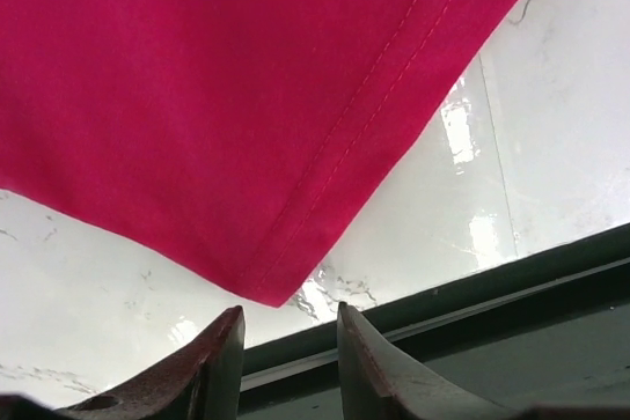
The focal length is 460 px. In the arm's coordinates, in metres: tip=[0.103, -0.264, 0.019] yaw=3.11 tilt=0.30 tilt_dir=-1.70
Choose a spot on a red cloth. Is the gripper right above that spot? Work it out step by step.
Red cloth: pixel (214, 122)
Going straight down, the gripper lands at: (287, 300)
Gap right in the image ~ -0.019 m
Gap up in the image ~ 0.063 m
Image right, in the arm's axes = (cos(yaw), sin(yaw)) = (cos(3.11), sin(3.11)) = (-1.000, 0.032)
Image up, in the arm's axes = (-sin(yaw), cos(yaw)) = (-0.032, -1.000)
Move = gap right * image right + gap up * image up = -0.019 * (-1.000, 0.032) + 0.063 * (-0.032, -1.000) = (0.017, -0.064) m
Goal = tip + move = (0.103, -0.264) + (0.017, -0.064) = (0.120, -0.328) m
Length of the move = sqrt(0.017**2 + (-0.064)**2) = 0.066 m
Lined up (within 0.02 m)? 0.066 >= 0.02, so no
